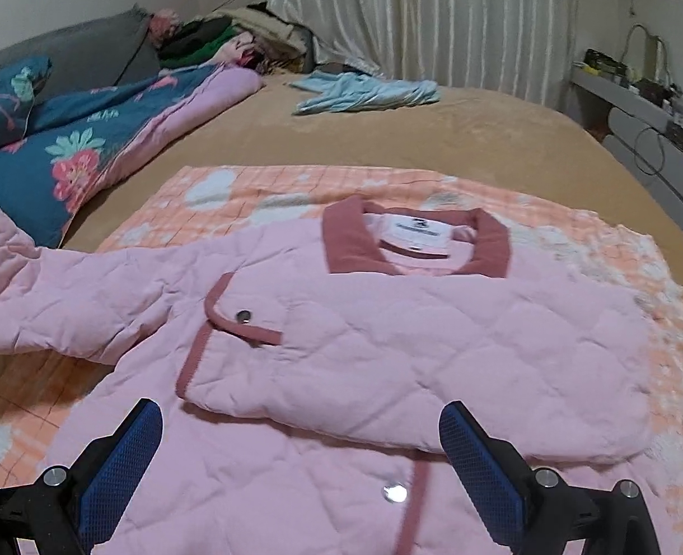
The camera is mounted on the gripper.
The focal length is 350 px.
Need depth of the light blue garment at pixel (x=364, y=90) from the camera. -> About 0.974 m
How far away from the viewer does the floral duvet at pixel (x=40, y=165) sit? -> About 0.449 m
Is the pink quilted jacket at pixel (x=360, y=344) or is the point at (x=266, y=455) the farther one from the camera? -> The pink quilted jacket at pixel (x=360, y=344)
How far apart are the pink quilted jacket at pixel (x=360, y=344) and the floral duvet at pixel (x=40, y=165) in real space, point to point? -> About 0.679 m
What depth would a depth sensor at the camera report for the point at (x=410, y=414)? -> About 0.213 m
